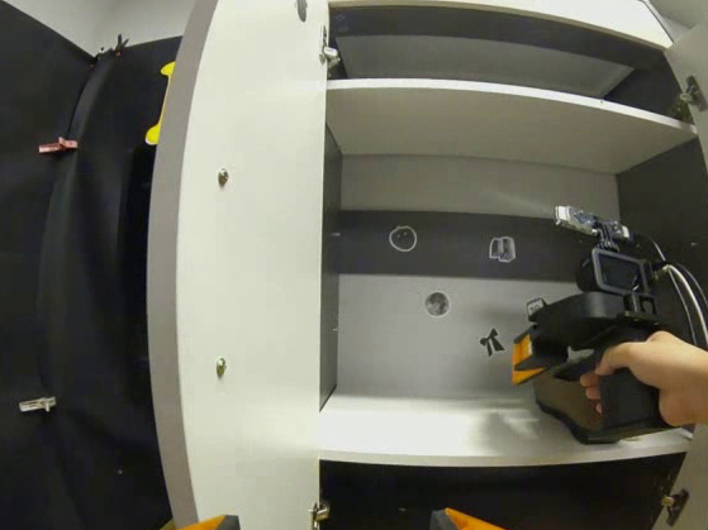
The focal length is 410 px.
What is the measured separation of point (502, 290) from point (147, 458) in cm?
91.4

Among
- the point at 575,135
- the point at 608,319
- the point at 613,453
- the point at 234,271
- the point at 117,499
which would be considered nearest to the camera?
the point at 234,271

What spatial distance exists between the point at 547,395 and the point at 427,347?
0.227 meters

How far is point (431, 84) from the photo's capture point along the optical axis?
1.385 ft

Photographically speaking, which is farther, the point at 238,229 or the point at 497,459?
the point at 497,459

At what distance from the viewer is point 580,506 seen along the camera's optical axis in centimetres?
46.6

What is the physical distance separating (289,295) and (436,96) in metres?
0.329

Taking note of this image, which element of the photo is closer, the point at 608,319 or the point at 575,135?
the point at 608,319

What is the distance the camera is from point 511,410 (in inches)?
19.83

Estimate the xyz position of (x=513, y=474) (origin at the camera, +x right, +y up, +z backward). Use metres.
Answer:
(0.289, -0.403, -0.578)

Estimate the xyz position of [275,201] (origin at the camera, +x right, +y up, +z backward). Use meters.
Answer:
(-0.051, 0.049, -0.262)

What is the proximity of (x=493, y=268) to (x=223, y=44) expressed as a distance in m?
0.571

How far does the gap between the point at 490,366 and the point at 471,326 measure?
83 mm

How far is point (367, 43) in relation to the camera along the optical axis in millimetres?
542

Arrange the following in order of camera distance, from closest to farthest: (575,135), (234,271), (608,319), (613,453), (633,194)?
(234,271), (608,319), (613,453), (575,135), (633,194)

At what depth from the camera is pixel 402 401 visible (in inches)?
22.09

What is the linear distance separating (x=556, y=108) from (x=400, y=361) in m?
0.496

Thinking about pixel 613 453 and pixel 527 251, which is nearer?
pixel 613 453

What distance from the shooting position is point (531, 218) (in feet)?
2.109

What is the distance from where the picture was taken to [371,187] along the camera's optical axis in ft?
2.225

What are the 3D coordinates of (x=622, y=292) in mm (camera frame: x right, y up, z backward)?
(230, -16, -292)

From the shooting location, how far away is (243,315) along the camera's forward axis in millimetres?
210

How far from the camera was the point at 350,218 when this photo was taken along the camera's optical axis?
0.676 m
